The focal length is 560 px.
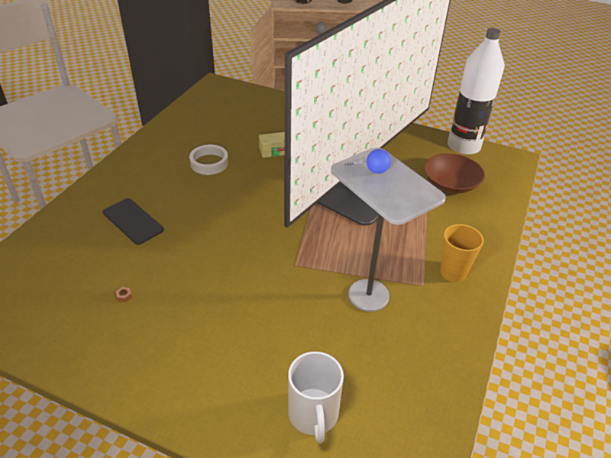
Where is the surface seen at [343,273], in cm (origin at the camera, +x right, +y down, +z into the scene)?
(7.6, 9.0, 113.9)

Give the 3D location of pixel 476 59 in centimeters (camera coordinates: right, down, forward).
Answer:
(39.9, -39.6, 131.1)

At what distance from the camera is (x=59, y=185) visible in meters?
2.73

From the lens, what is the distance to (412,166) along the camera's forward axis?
141.7 centimetres

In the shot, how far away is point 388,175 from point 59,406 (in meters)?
1.51

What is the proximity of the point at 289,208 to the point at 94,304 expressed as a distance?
1.350 ft

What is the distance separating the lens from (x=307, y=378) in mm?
914

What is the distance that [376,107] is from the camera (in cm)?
119.3

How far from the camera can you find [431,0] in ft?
3.88

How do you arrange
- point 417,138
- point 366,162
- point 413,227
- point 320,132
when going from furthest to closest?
1. point 417,138
2. point 413,227
3. point 320,132
4. point 366,162

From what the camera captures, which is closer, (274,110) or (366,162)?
(366,162)

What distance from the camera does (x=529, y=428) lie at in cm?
185.8

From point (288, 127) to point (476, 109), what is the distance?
62.8cm

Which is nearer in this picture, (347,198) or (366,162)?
(366,162)

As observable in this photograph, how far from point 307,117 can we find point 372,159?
0.16 m

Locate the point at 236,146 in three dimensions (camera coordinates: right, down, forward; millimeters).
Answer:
(-179, -213, 1458)

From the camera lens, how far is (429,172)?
53.86 inches

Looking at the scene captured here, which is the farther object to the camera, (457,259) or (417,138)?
(417,138)

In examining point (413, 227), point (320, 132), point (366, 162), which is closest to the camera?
point (366, 162)

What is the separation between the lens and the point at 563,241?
2.53 m

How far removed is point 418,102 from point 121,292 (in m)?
0.82

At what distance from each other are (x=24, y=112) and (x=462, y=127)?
6.016 feet

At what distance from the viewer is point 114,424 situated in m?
0.89
